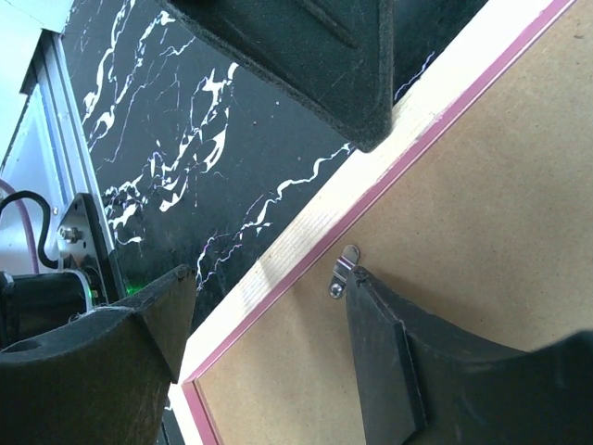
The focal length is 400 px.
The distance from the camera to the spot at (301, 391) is 0.171 m.
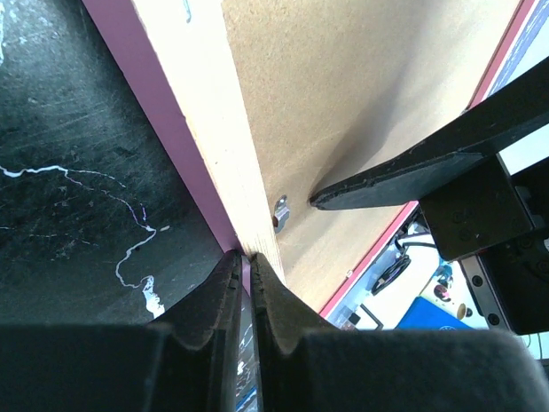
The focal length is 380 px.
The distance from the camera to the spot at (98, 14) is 0.066 m.
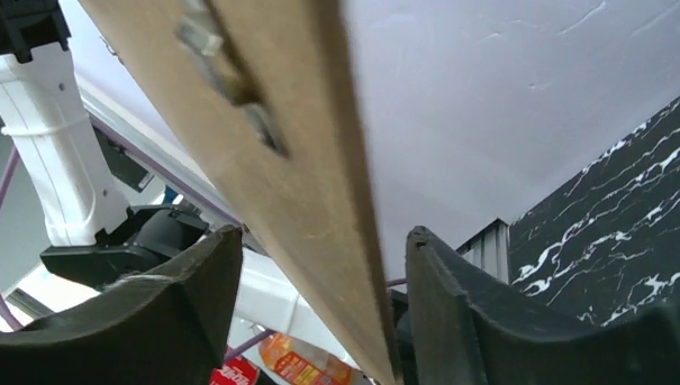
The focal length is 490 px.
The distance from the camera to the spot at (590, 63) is 0.581 m.
